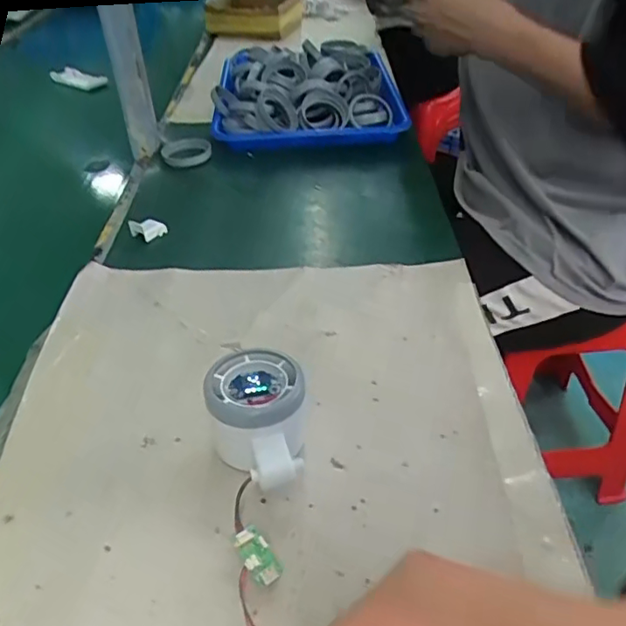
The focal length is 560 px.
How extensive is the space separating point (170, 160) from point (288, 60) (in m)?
0.250

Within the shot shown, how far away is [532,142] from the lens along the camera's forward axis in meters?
0.702

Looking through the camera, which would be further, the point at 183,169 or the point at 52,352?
the point at 183,169

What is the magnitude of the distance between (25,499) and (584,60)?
566mm

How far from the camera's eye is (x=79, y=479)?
0.342 meters

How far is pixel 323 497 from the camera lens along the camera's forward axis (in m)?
0.327

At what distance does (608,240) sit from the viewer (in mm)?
731

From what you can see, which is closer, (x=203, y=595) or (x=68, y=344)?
(x=203, y=595)

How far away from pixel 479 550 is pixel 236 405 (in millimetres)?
153

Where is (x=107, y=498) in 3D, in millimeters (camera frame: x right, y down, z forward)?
(-120, 109, 331)

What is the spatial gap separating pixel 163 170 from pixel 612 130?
0.537 meters

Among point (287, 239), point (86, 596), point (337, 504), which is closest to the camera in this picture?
point (86, 596)

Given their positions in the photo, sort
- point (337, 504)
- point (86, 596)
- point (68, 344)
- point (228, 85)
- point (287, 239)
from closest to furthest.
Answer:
point (86, 596) → point (337, 504) → point (68, 344) → point (287, 239) → point (228, 85)

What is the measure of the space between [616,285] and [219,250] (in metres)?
0.515

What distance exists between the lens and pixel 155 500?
1.087 feet

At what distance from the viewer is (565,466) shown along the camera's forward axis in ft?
3.607

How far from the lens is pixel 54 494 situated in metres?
0.333

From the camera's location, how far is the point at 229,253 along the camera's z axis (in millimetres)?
699

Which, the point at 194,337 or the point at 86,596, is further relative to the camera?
the point at 194,337

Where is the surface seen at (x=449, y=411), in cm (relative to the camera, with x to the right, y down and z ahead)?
(9.1, 6.6, 37.5)

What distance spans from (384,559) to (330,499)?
1.78 inches

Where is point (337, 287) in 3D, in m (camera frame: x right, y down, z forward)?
(0.022, -0.022, 0.488)

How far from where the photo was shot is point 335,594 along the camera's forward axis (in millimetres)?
286
